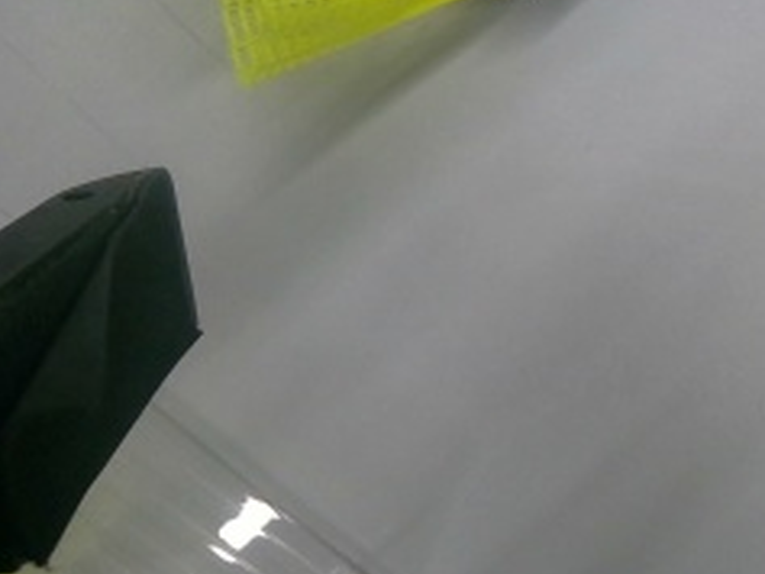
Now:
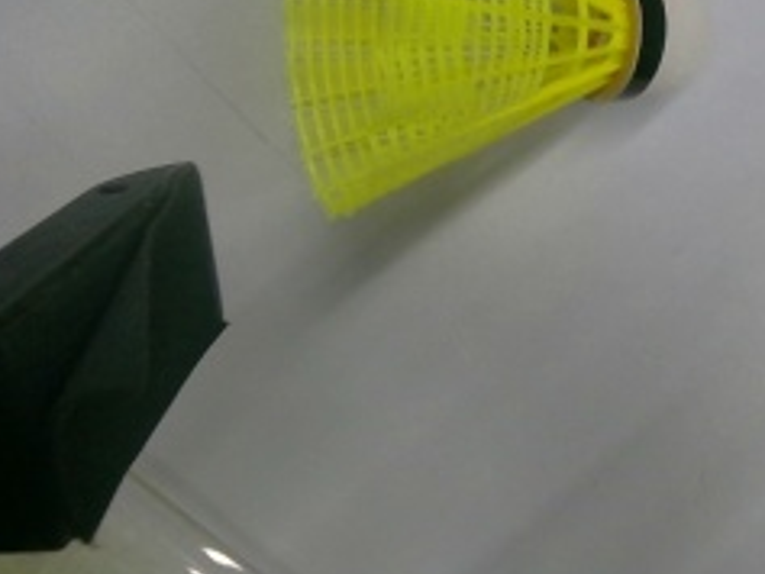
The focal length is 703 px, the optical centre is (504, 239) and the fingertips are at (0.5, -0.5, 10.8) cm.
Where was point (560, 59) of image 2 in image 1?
out of view
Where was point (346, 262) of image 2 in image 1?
[283, 151]
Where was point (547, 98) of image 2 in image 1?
out of view
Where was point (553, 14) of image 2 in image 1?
out of view
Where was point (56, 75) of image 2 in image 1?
out of view
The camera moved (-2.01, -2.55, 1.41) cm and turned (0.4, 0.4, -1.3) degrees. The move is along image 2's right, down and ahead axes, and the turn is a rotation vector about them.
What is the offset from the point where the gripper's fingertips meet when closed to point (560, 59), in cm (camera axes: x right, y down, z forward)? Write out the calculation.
In image 1: out of view, so can't triangulate
Estimated depth: about 12.0 cm
Right of the camera = (x - centre x) * depth / focal length = (560 - 504) * 12.0 / 703 = 1.0 cm
Down from the camera = (y - centre y) * depth / focal length = (59 - 239) * 12.0 / 703 = -3.1 cm
Offset = (right, down, depth) - fingertips = (1.0, -3.1, 12.0) - (0.5, -0.5, 10.8) = (0.5, -2.6, 1.2) cm
Would the fingertips close on that exact spot? no
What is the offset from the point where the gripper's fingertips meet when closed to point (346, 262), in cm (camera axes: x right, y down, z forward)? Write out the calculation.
In image 1: (283, 151)
Lens distortion: small
With the camera's turn undone = (283, 151) rotated by (-0.4, -0.4, 1.3) degrees = (280, 151)
Disparity in y = 151 - 262 = -111 px
Pixels from centre = 151 - 239 = -88 px
Depth = (focal length * move down - pixels from centre * move ahead) / disparity = (703 * (-2.55) - (-88) * 1.41) / (-111) = (-1792.65 - (-124.08)) / (-111) = -1668.57 / (-111) = 15.0 cm
Right of the camera = (x - centre x) * depth / focal length = (346 - 504) * 15.0 / 703 = -3.4 cm
Down from the camera = (y - centre y) * depth / focal length = (262 - 239) * 15.0 / 703 = 0.5 cm
Offset = (right, down, depth) - fingertips = (-3.4, 0.5, 15.0) - (0.5, -0.5, 10.8) = (-3.9, 1.0, 4.2) cm
Would the fingertips close on that exact spot? no
